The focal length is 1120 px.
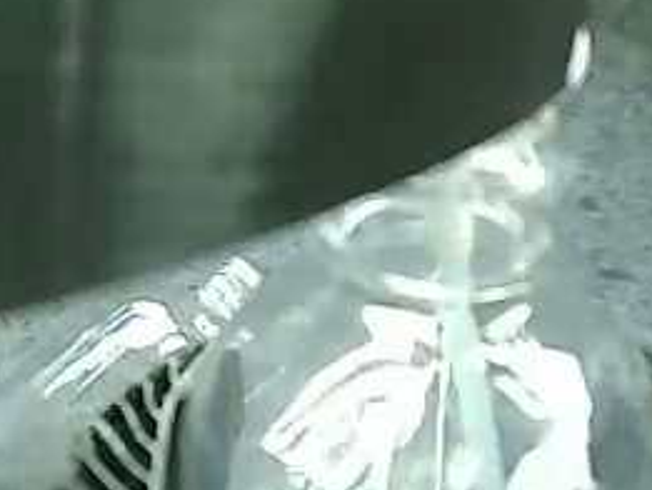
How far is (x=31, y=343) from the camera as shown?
27.7 cm

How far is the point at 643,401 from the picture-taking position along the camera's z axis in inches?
4.14

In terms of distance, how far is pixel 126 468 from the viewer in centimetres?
10.0

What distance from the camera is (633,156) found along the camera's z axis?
0.33 m

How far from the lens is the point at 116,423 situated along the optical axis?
0.344 ft

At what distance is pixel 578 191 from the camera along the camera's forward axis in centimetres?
31.4
